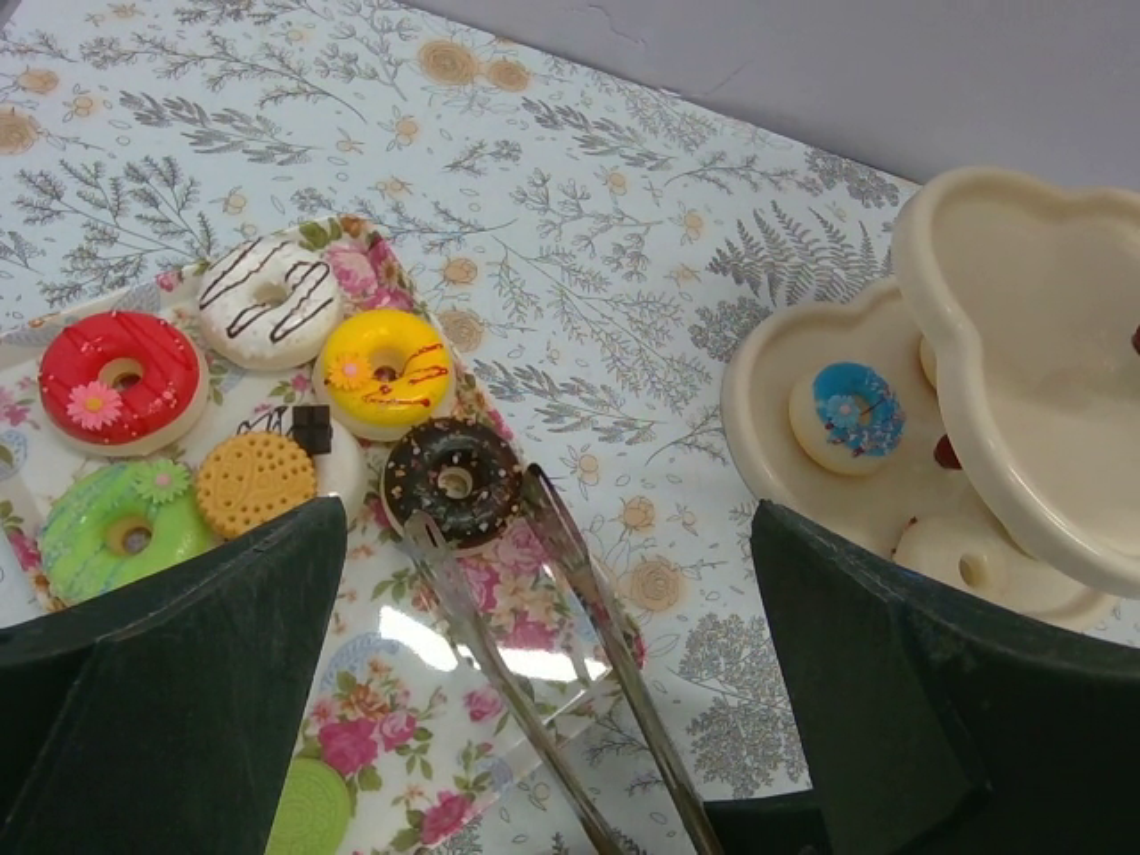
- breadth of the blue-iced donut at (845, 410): 6.4 cm
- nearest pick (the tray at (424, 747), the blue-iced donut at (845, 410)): The tray
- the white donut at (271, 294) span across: 6.5 cm
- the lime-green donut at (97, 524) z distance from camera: 28.3 cm
